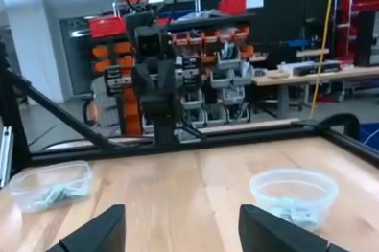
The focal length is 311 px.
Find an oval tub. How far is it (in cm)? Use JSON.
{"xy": [51, 185], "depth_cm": 53.5}
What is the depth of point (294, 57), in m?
3.428
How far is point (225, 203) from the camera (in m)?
0.475
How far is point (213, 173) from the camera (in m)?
0.584
